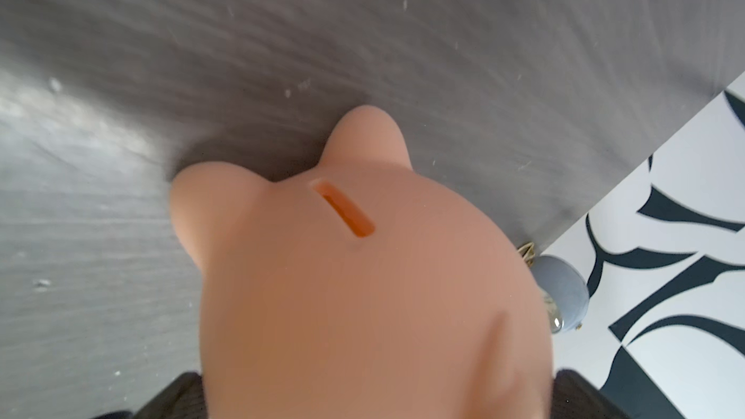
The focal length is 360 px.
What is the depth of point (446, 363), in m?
0.077
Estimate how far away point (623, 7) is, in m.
0.183
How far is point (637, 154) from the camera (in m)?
0.442
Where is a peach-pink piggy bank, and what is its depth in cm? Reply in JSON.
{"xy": [377, 345], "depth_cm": 7.5}
